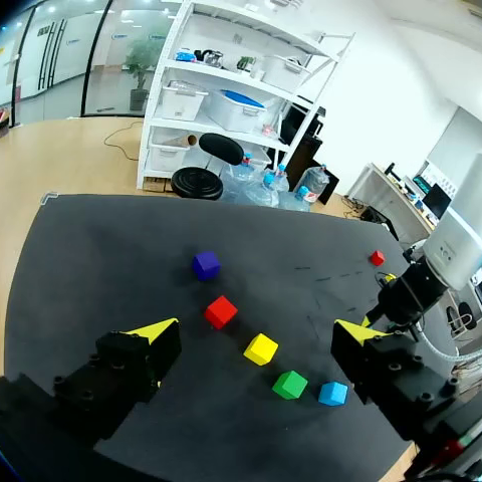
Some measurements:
Please report the distance between the lens and the yellow cube at (260, 351). Give it in cm. Leave out the unit. -> 24.4
How broad is the end blue cube at (207, 265), in cm? Leave out the unit. -> 3.8
Report the depth value at the red cube at (220, 311). Give it in cm. Leave out the unit. -> 26.1
what depth is the green cube at (291, 384) at
Give it in cm. Leave out the unit. -> 22.6
